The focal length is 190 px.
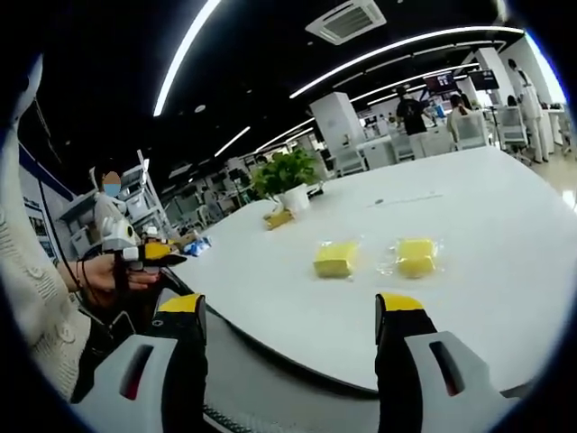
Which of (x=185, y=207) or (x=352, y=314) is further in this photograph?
(x=185, y=207)

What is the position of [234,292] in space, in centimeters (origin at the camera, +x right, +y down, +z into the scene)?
(-16.0, 22.9, 50.3)

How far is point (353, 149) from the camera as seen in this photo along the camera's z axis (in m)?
3.416

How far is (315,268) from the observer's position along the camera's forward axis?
431mm

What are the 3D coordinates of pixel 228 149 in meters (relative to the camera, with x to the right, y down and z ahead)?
(-2.072, -2.171, 5.928)

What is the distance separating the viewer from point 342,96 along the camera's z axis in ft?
17.157

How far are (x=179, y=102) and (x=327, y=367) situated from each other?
12.580 ft

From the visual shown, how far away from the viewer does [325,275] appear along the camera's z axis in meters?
0.418

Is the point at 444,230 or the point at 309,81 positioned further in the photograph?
the point at 309,81

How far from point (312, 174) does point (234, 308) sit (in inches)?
29.19

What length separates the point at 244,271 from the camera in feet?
2.015

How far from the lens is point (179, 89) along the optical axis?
2247 millimetres

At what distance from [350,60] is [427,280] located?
14.863ft

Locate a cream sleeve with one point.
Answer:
(32, 299)

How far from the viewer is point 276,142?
5920mm

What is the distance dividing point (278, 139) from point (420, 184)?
19.010 feet

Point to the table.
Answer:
(487,207)

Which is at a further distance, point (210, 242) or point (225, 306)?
point (210, 242)

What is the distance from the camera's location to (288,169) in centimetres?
91.8
